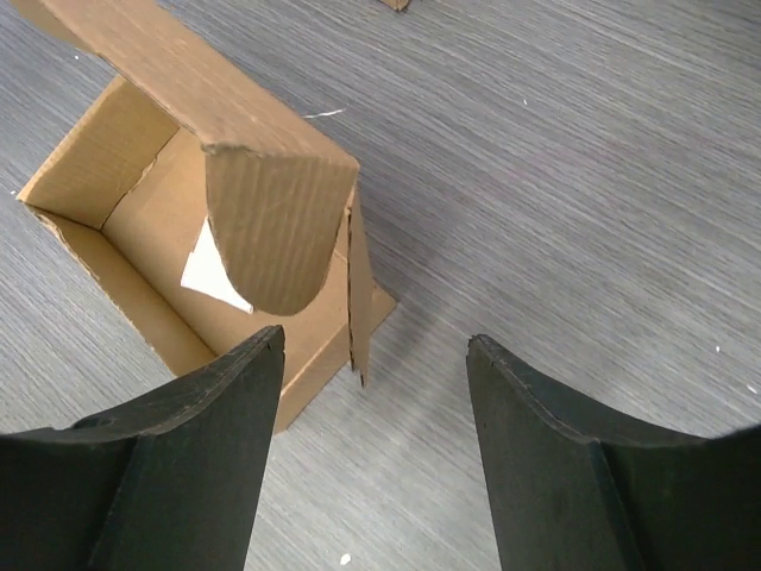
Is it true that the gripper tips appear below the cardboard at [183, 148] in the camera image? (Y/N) Y.
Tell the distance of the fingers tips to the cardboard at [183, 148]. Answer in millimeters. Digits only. 206
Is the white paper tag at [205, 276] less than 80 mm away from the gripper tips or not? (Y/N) N.
